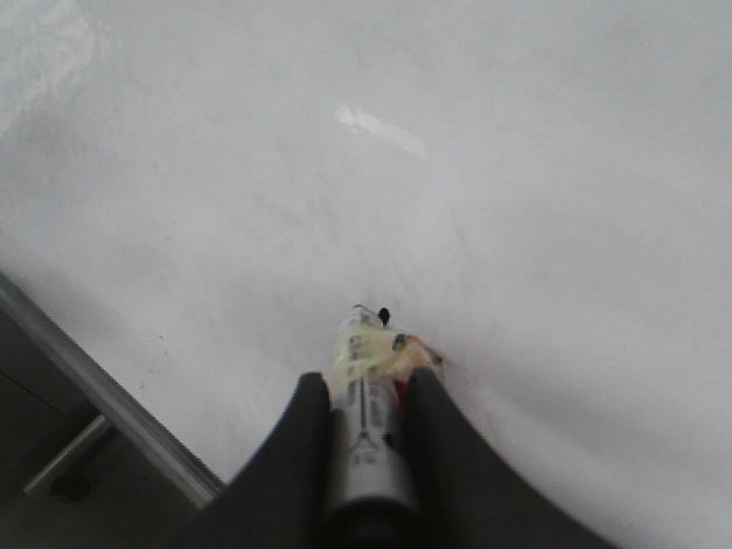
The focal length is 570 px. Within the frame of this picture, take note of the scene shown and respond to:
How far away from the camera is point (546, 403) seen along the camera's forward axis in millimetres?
175

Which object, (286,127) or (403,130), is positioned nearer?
(403,130)

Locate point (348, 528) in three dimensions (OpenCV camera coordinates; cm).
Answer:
(-0.2, 3.6, 8.2)

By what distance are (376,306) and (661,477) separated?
100 millimetres

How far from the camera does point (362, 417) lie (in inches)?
4.00

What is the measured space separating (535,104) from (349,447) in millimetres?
118

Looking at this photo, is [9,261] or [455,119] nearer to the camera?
[455,119]

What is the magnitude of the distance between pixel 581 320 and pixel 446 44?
94 mm

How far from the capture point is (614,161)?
15.6cm

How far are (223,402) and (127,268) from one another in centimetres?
8.6

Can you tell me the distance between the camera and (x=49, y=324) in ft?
1.088

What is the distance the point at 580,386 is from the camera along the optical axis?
169mm

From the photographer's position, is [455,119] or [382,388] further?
[455,119]

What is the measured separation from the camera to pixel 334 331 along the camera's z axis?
217 millimetres

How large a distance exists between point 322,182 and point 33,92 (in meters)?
0.205

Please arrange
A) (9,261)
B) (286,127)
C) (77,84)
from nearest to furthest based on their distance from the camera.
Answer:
(286,127)
(77,84)
(9,261)

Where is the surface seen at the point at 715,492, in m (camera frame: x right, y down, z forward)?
(0.092, 0.057, 0.153)

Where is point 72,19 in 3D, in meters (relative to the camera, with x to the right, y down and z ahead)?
(-0.146, -0.127, 0.285)

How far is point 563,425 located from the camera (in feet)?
0.568

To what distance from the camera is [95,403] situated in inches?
11.98

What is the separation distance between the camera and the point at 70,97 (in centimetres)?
29.3

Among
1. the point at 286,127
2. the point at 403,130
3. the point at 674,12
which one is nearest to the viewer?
the point at 674,12

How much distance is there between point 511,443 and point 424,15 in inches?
5.46
